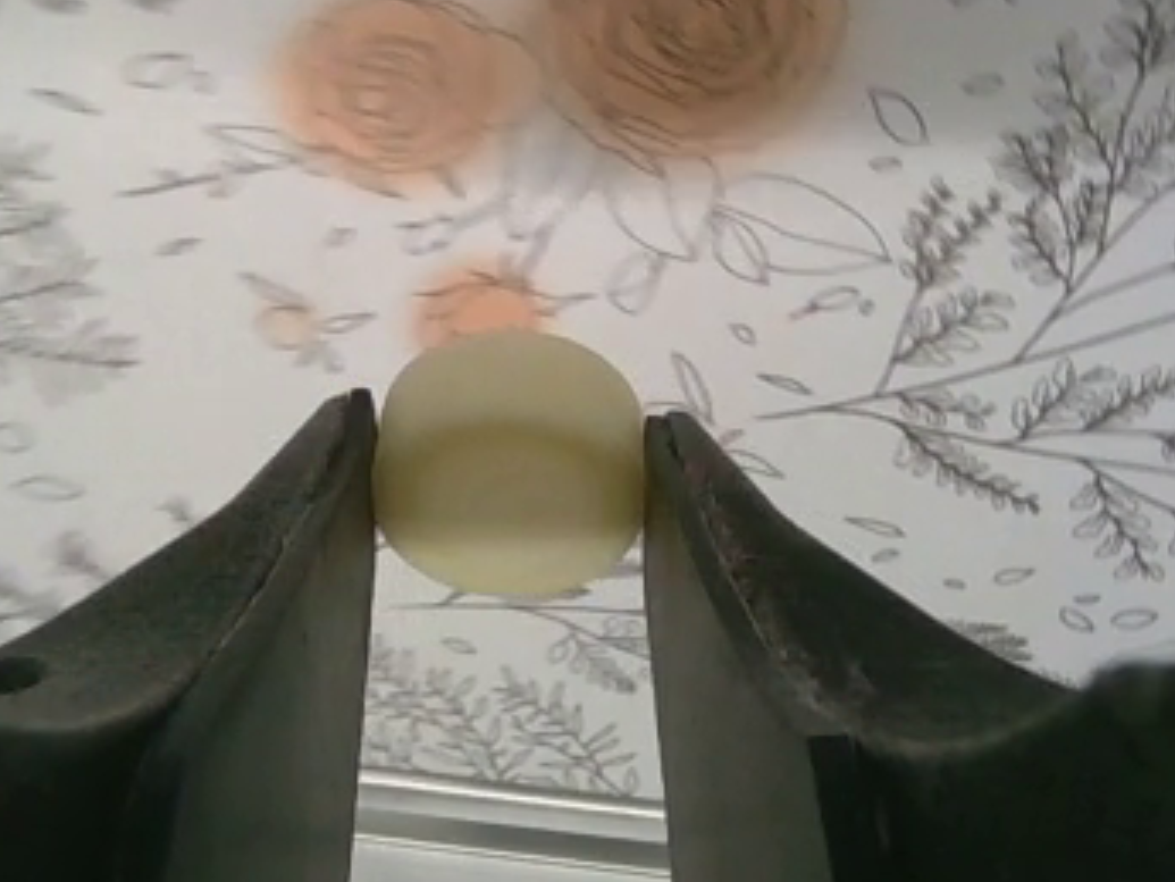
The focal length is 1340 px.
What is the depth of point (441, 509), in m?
0.142
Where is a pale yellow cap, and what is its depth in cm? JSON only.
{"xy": [509, 461], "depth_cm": 14.0}
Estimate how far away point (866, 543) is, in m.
0.213
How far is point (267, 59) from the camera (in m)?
0.185
